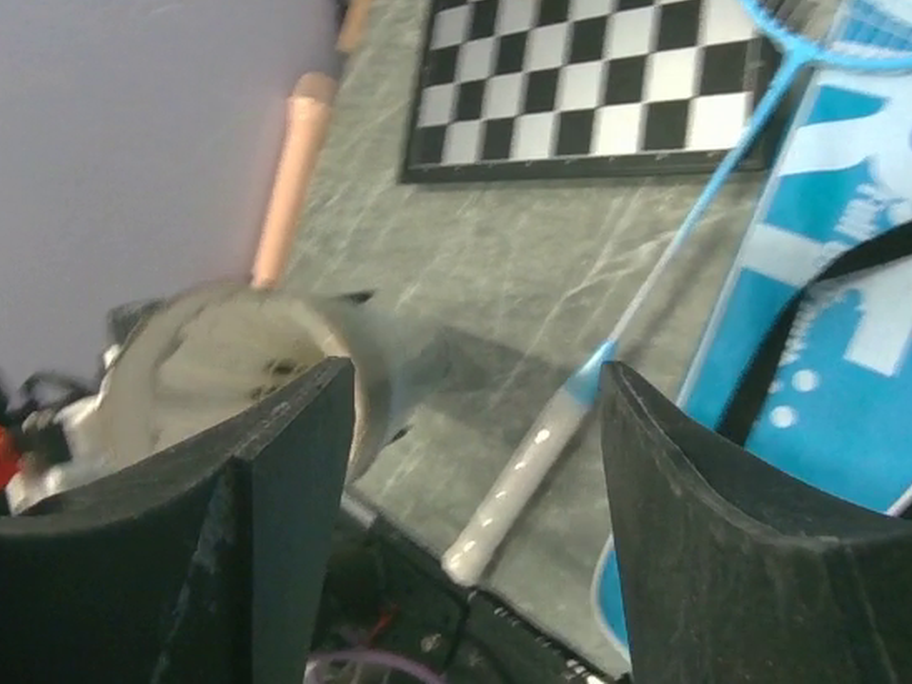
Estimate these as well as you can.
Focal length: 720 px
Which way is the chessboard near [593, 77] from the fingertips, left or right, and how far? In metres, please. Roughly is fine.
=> Measured sideways from the fingers, the position of the chessboard near [593, 77] is 0.07 m right.
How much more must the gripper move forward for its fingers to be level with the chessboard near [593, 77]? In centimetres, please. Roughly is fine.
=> Along where the gripper points, the separation between its tips and the chessboard near [593, 77] is 37 cm.
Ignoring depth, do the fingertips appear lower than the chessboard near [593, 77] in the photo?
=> Yes.
